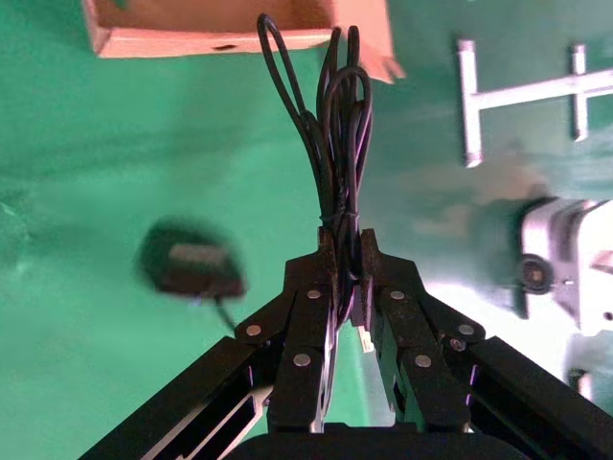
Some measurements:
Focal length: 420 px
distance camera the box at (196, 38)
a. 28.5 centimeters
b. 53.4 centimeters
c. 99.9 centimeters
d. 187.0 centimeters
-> a
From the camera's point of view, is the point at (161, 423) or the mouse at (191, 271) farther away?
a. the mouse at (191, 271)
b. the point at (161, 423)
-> a
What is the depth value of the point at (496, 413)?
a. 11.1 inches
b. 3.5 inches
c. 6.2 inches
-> b
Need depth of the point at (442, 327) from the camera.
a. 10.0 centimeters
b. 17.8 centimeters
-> a
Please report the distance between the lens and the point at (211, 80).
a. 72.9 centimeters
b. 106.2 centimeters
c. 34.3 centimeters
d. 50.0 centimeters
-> c
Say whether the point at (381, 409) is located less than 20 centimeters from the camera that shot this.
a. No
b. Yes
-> a
